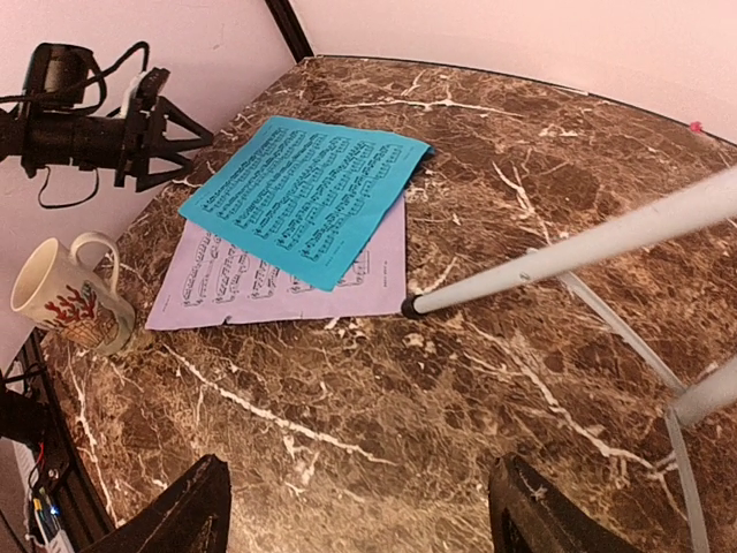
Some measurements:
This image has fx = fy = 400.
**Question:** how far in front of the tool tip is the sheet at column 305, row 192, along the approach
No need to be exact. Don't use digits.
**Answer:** fifteen inches

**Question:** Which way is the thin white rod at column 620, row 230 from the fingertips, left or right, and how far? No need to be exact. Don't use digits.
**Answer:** right four inches

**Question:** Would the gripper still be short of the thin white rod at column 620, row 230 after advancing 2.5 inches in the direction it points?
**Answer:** no

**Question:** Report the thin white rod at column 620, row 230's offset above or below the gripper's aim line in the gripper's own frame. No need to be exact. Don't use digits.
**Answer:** up two inches

